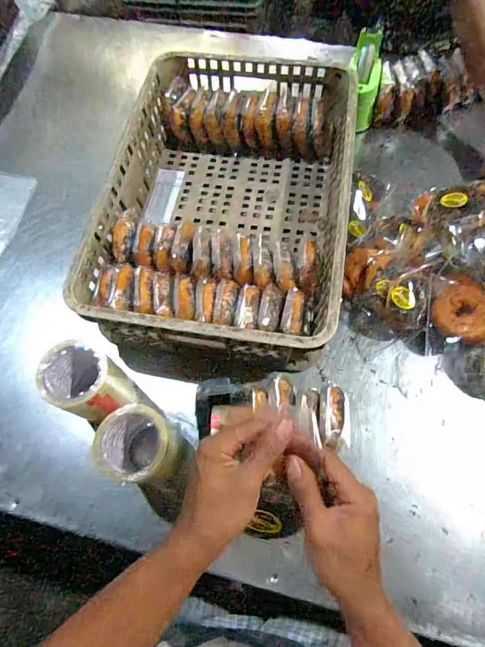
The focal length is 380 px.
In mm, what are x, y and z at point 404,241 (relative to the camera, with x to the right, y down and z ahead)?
(288, -145, 679)

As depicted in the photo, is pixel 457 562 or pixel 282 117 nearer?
pixel 457 562

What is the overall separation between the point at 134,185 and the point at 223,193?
0.608 feet

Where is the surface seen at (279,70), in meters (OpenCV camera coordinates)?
(0.076, -0.519, 0.786)

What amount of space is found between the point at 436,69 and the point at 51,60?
37.49 inches

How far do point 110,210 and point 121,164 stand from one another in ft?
0.284

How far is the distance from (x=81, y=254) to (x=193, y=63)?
1.653 feet

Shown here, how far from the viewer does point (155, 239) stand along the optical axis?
67.2cm

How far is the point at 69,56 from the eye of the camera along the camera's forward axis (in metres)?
1.024

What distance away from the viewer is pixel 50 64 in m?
1.009

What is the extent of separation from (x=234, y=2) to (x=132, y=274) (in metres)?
1.594

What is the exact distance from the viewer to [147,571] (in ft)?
1.020

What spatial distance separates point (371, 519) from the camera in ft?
1.075

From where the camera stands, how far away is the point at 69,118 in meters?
0.937

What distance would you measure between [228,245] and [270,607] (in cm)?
61.6

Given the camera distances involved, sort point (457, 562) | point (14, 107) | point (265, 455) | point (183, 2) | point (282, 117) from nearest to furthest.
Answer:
point (265, 455)
point (457, 562)
point (282, 117)
point (14, 107)
point (183, 2)

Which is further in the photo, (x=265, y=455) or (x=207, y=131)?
(x=207, y=131)

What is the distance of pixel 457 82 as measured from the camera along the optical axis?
2.732ft

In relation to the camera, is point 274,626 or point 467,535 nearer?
point 467,535

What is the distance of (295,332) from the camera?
595 millimetres

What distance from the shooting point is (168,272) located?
648mm

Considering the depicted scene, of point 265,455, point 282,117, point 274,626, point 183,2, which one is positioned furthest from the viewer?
point 183,2

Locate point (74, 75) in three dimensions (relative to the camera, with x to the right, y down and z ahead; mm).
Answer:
(-441, -651, 1005)
